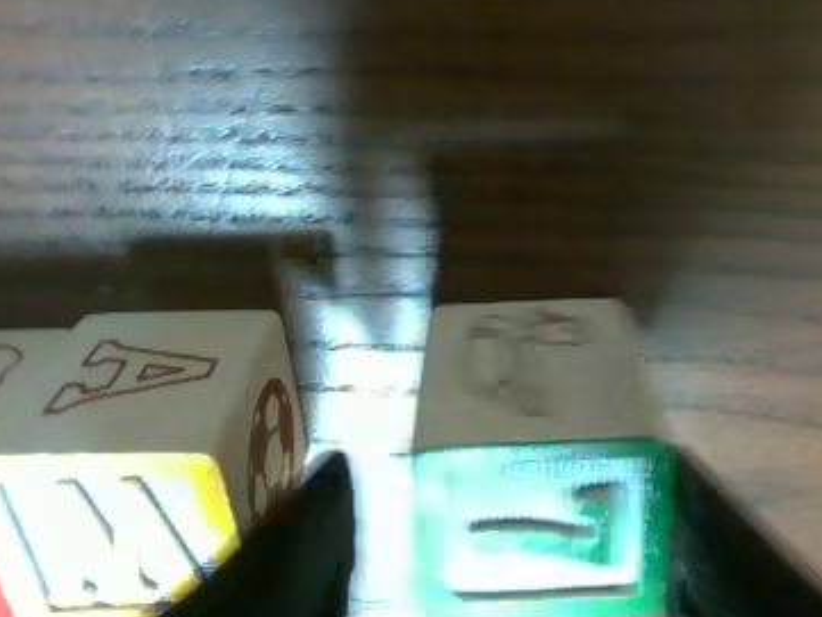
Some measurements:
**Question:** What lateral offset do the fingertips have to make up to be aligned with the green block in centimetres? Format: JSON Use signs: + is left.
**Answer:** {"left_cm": -0.6}

